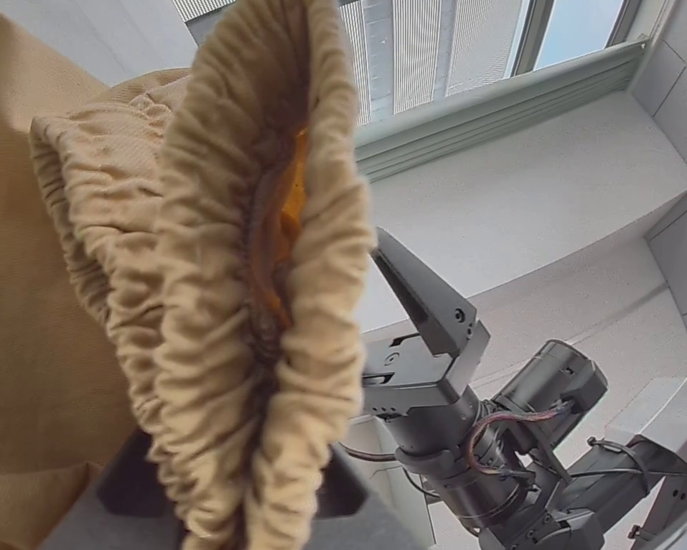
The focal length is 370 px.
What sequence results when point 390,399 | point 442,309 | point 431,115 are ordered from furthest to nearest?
point 431,115
point 390,399
point 442,309

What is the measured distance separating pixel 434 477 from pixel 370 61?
159.7 cm

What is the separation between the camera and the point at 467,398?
225 millimetres

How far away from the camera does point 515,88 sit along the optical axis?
5.900ft

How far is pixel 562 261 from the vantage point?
2077mm

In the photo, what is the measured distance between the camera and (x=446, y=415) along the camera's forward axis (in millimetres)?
216

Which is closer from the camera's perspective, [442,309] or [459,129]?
[442,309]

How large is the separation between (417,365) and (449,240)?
191.1cm

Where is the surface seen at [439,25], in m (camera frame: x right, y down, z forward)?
(0.485, -1.036, 1.422)

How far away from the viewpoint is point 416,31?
4.605ft

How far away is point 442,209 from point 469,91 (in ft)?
2.075

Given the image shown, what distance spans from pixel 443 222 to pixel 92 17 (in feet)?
6.359

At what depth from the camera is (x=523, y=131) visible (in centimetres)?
216.7

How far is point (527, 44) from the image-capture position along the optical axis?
177.9cm

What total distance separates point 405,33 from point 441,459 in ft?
5.314

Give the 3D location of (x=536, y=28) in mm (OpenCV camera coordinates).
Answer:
(1124, -1204, 1692)

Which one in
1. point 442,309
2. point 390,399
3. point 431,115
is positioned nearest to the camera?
point 442,309

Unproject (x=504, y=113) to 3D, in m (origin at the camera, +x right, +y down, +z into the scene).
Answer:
(0.936, -0.833, 1.953)

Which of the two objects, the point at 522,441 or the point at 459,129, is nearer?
the point at 522,441

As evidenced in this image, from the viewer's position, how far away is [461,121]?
6.164 ft

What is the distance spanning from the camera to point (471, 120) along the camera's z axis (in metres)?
1.912
